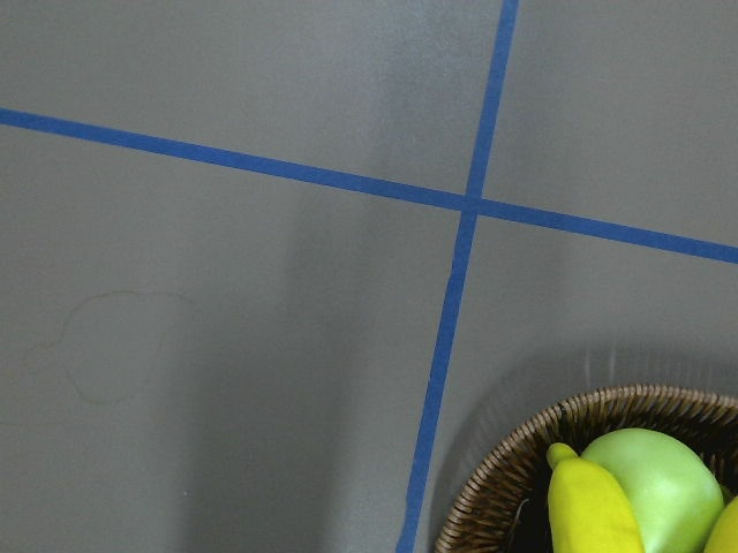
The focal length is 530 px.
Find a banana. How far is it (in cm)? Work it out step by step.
Pixel: (590, 513)
Endpoints: (548, 499), (625, 497)
Size in the image = sqrt((625 - 548)**2 + (499 - 497)**2) = 77 px
Real size ~ 3.2 cm
Depth = focal length * real size / size in the image = 530 * 3.2 / 77 = 22.0 cm
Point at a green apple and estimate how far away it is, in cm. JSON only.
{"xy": [675, 494], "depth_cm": 23.1}
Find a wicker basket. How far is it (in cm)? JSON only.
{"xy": [498, 513], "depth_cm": 28.9}
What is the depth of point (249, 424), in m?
0.315
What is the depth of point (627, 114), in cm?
33.2
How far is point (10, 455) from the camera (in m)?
0.312
